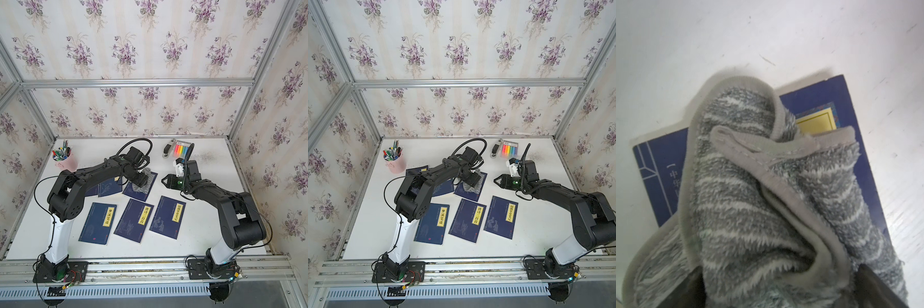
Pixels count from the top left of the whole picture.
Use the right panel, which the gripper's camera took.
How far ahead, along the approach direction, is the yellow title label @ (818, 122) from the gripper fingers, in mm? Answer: 51
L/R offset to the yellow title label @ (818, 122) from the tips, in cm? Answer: 2.1 right
